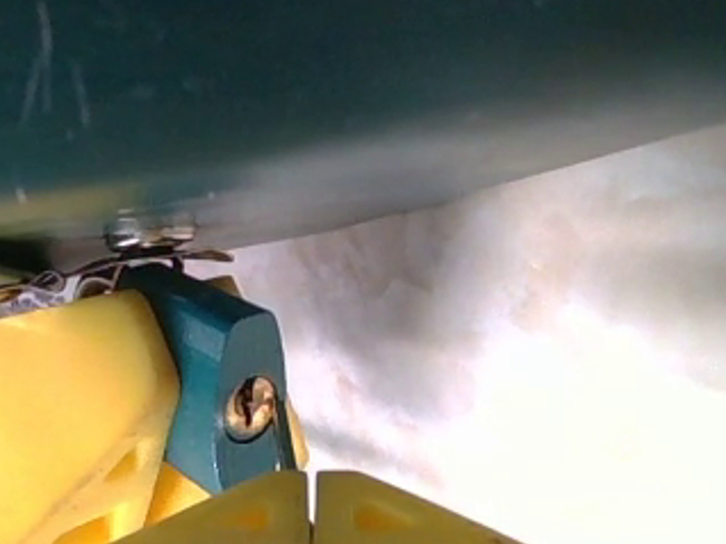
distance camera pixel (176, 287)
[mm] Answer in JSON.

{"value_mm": 123}

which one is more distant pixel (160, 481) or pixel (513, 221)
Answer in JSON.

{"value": "pixel (513, 221)"}

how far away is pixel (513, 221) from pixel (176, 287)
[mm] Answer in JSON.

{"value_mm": 58}

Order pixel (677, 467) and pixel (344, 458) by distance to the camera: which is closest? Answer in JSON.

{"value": "pixel (677, 467)"}

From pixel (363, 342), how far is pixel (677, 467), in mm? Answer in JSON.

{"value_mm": 106}

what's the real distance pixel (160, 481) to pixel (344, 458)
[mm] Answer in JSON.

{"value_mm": 140}

